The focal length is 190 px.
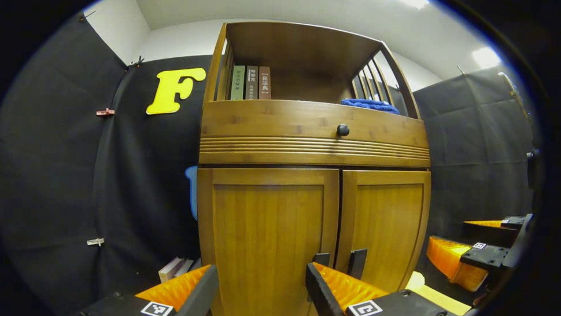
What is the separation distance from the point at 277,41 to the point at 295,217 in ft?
2.304

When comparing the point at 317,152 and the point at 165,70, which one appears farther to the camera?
the point at 165,70

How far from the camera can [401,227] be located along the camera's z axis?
0.367m

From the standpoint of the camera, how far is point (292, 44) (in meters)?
0.611

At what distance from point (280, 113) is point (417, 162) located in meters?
0.386

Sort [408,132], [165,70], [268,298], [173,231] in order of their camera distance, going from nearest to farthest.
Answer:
1. [268,298]
2. [408,132]
3. [173,231]
4. [165,70]

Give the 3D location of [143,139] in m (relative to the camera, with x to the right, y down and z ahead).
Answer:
(-0.608, -0.114, 0.662)

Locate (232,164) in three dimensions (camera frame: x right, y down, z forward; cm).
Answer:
(-9.2, 1.4, 34.5)

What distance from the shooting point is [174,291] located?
80 millimetres

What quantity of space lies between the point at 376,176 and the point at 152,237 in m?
0.855

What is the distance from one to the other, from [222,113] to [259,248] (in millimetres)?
320

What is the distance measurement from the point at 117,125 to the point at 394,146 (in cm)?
110.4

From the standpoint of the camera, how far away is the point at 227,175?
333 millimetres

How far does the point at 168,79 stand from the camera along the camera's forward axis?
2.447ft

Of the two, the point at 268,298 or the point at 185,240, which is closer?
the point at 268,298

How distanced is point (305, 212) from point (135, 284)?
3.067ft

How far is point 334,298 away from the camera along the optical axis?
0.273 ft

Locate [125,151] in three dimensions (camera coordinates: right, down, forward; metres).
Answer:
(-0.698, -0.058, 0.624)

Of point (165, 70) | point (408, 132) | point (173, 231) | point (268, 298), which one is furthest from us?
point (165, 70)

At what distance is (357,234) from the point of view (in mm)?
348

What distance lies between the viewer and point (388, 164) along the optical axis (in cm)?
38.7

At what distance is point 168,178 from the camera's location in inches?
25.82

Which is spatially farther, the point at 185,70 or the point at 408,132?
the point at 185,70
